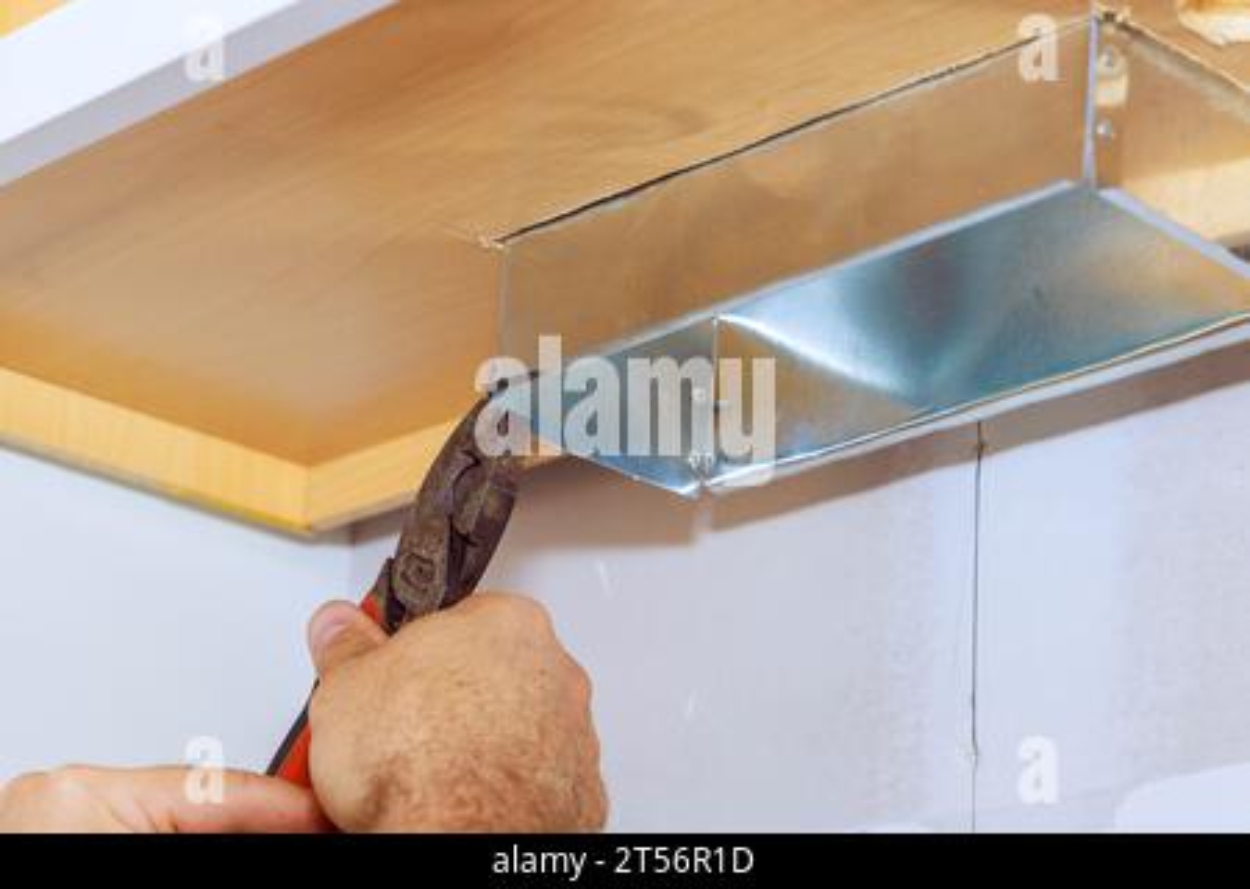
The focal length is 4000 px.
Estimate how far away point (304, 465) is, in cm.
180.9
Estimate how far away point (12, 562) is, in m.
1.712
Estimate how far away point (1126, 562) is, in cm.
150.4
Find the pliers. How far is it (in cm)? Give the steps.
Pixel: (434, 548)
Opposite edges: (287, 779), (509, 418)
Apparent size = sqrt((509 - 287)^2 + (779 - 418)^2) = 424 px
True size: about 16.0 cm
Depth = focal length * true size / apparent size = 4000 * 16.0 / 424 = 150.9 cm
